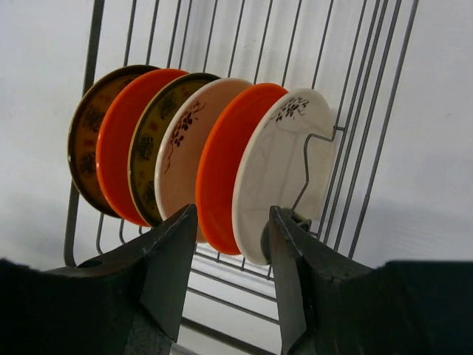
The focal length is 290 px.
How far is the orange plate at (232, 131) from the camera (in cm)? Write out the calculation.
Real span ≈ 12.3 cm
Opposite edges: (209, 242), (255, 85)
Span in the image = sqrt((255 - 209)^2 + (242 - 85)^2) = 164 px
Distance from the camera = focal length * real span / span in the image = 290 * 12.3 / 164 = 21.8 cm
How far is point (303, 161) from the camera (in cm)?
25.2
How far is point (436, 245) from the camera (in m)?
0.28
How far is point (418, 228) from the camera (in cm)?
28.4
